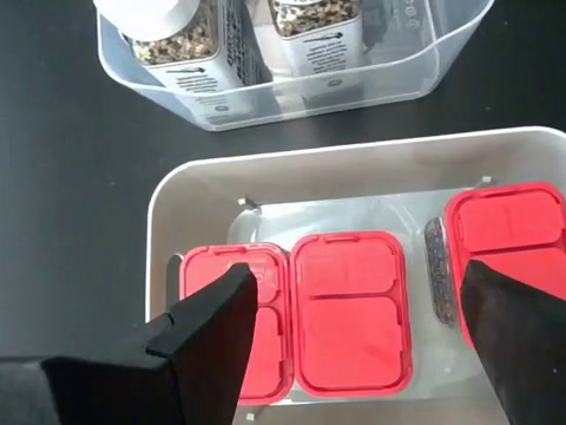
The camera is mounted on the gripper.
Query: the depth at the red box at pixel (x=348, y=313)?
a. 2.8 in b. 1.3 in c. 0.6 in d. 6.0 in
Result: d.
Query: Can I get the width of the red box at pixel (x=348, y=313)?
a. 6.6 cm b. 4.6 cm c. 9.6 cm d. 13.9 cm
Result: b.
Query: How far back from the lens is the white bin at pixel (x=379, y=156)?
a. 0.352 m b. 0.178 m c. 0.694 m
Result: b.
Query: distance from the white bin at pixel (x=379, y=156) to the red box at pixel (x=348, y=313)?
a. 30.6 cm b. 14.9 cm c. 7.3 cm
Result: c.
